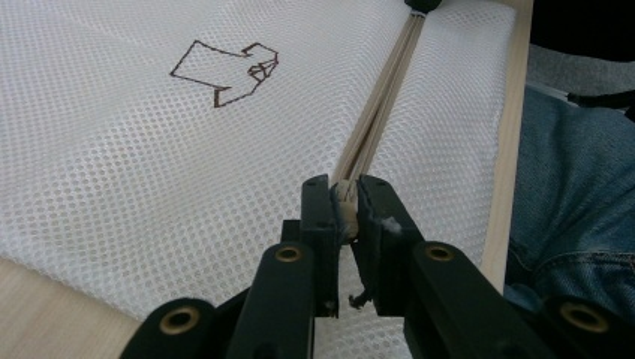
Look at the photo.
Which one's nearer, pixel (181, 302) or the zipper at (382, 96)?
pixel (181, 302)
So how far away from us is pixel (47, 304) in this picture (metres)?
0.139
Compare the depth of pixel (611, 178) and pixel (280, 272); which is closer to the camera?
pixel (280, 272)
